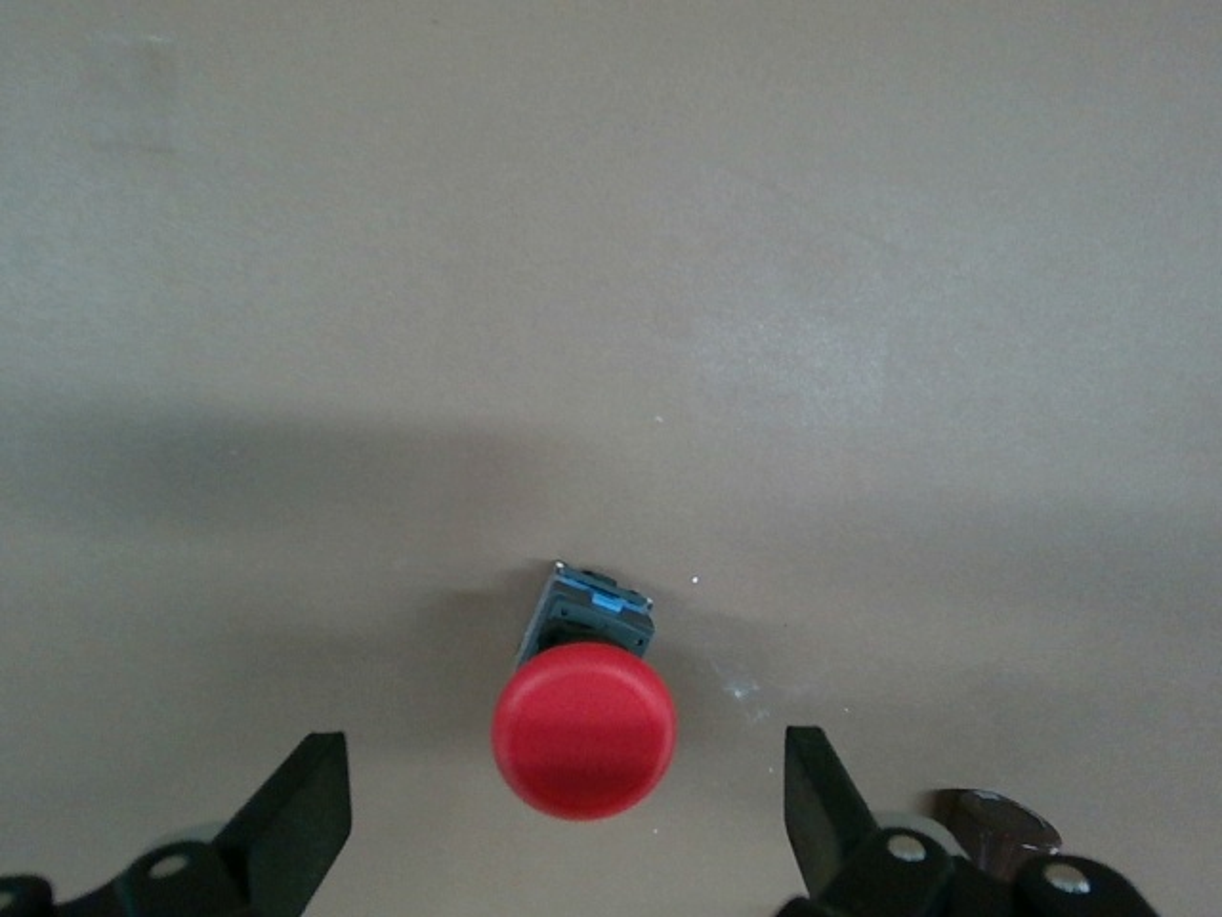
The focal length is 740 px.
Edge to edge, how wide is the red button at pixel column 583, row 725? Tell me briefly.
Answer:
The estimated width of the red button at pixel column 583, row 725 is 40 mm.
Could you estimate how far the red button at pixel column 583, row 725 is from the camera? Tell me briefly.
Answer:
The red button at pixel column 583, row 725 is at a depth of 160 mm.
